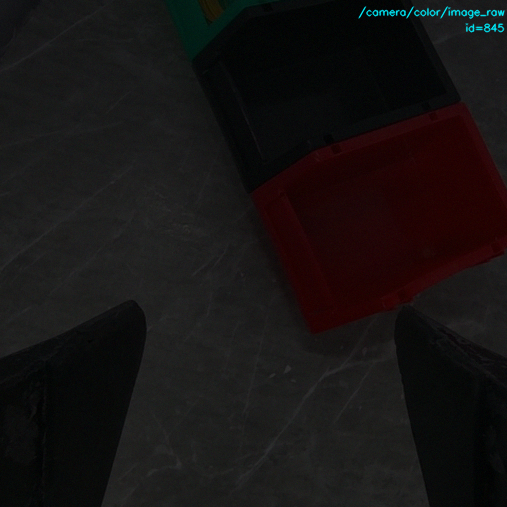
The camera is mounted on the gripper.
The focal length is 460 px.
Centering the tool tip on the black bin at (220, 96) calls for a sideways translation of 50 millimetres left.
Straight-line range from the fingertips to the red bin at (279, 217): 200 millimetres.
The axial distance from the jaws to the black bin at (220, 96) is 247 millimetres.
